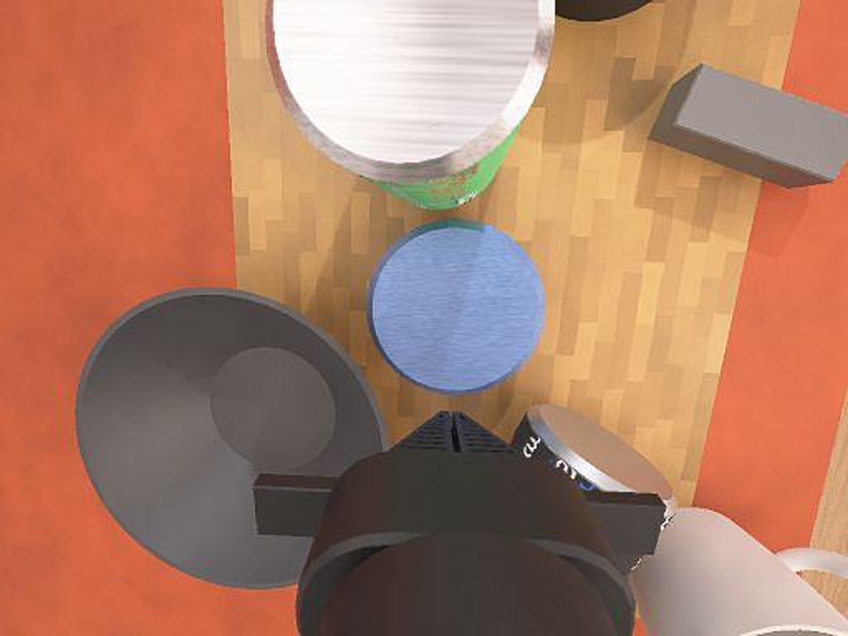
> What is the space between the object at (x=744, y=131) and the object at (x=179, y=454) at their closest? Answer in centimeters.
17.1 centimeters.
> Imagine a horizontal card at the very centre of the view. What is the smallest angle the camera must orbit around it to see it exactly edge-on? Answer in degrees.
77°.
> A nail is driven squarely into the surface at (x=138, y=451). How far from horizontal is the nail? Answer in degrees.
39°.
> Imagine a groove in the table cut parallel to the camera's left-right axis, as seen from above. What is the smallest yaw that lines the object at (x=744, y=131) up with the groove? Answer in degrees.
20°.
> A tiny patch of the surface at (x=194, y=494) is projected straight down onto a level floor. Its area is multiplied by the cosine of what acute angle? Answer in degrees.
50°.
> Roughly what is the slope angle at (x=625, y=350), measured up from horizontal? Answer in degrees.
0°.
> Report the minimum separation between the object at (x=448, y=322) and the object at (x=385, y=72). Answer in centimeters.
0.6 centimeters.
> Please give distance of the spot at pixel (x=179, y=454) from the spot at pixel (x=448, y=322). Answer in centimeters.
17.9 centimeters.
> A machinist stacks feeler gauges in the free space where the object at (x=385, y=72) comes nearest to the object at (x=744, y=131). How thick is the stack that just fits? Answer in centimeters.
6.8 centimeters.
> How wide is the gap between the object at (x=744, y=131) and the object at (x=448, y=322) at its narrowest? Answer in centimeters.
8.0 centimeters.
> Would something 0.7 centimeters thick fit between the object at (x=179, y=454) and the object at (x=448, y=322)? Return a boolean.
True
